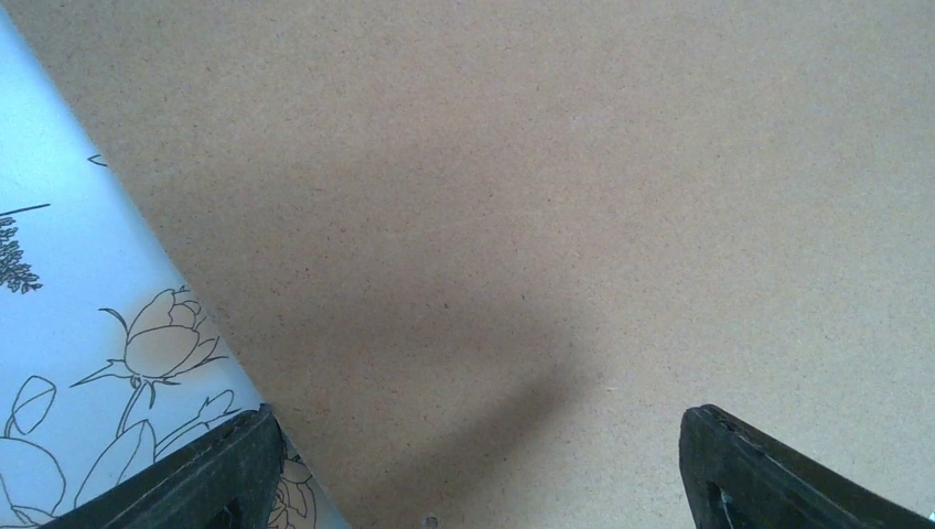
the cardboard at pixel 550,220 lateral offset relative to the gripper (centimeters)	right by 2
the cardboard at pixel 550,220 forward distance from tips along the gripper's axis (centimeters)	4
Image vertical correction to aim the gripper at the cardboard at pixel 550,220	up
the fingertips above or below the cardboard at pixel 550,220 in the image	below
